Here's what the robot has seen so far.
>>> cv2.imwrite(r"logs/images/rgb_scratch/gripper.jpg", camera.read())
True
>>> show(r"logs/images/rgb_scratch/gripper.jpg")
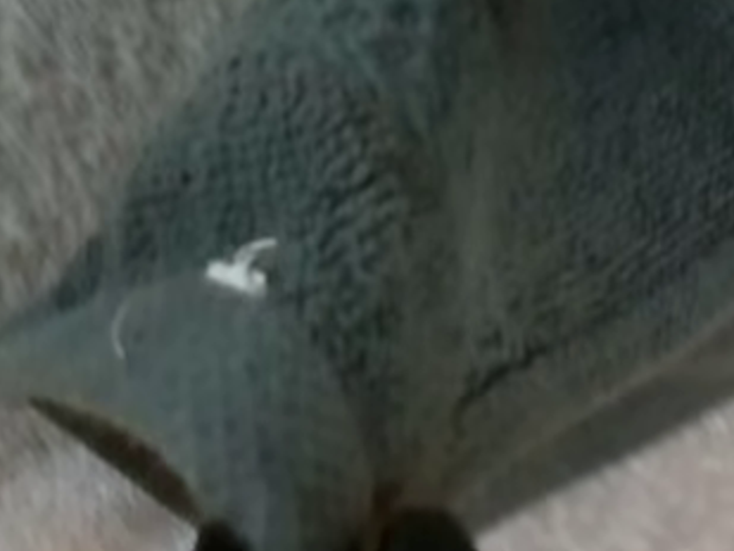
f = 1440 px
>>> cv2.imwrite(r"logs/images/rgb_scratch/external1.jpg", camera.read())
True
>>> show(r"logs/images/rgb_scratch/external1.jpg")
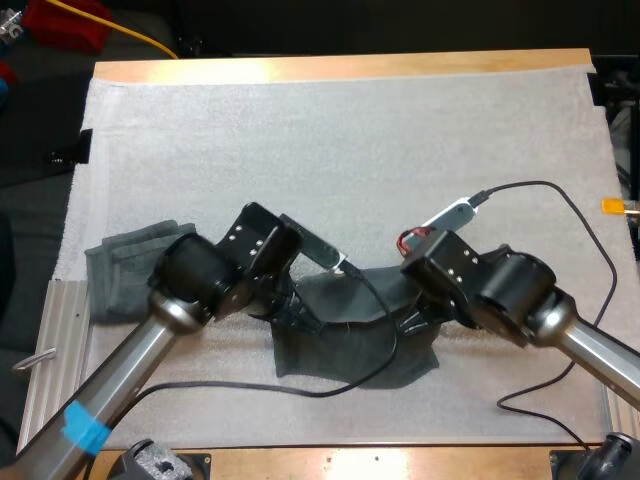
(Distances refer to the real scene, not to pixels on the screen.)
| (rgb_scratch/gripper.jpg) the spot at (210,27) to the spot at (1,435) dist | 99 mm. |
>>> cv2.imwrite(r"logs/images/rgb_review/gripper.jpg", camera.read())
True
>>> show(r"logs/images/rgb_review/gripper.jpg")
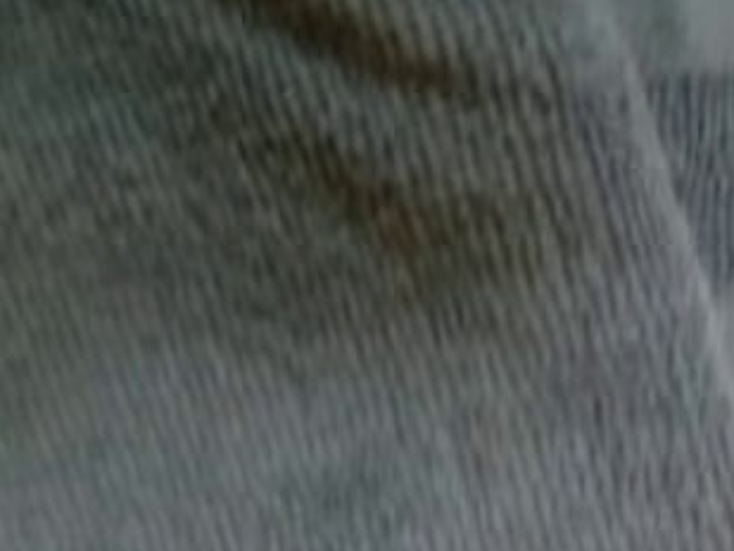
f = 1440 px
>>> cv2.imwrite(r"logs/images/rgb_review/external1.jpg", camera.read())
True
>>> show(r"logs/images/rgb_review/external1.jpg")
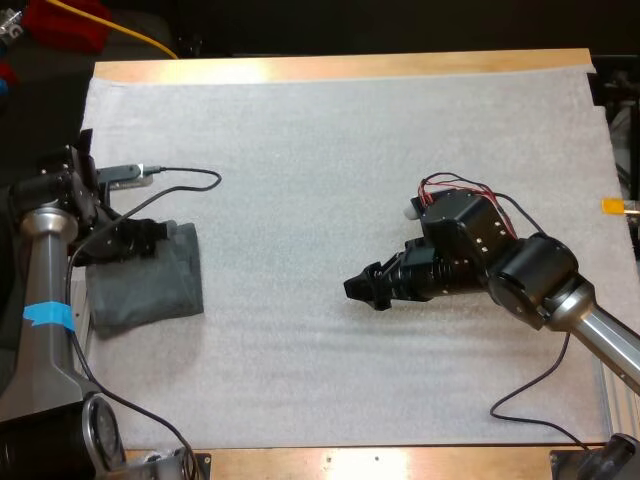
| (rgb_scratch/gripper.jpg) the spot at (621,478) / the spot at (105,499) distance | 111 mm. |
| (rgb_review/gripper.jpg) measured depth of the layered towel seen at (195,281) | 179 mm. |
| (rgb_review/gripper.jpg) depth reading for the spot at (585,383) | 182 mm. |
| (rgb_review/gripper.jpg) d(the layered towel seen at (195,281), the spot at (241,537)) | 34 mm. |
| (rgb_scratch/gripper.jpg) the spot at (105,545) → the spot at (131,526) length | 7 mm. |
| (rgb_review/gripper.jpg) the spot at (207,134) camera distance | 173 mm. |
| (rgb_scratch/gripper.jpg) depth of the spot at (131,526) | 315 mm. |
